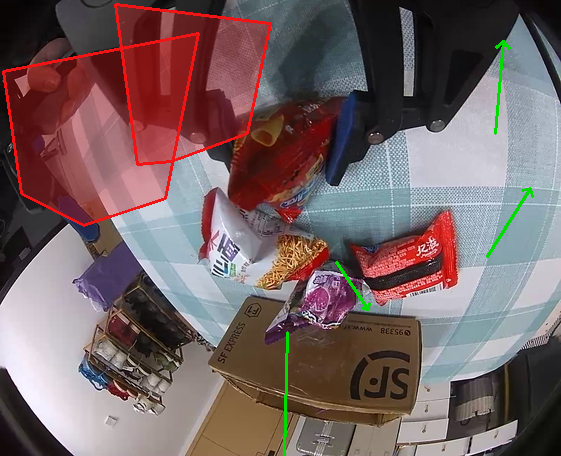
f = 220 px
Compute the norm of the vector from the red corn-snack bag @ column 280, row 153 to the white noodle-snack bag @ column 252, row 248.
6.6 centimetres
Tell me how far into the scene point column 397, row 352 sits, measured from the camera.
15.3 centimetres
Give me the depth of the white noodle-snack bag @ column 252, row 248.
13.1 centimetres
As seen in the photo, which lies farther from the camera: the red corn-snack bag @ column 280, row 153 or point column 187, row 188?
Point column 187, row 188
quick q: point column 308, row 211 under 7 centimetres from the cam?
No
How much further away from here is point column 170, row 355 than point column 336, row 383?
109.2 centimetres
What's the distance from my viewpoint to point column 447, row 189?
10.6 centimetres
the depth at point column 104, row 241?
92.7 centimetres
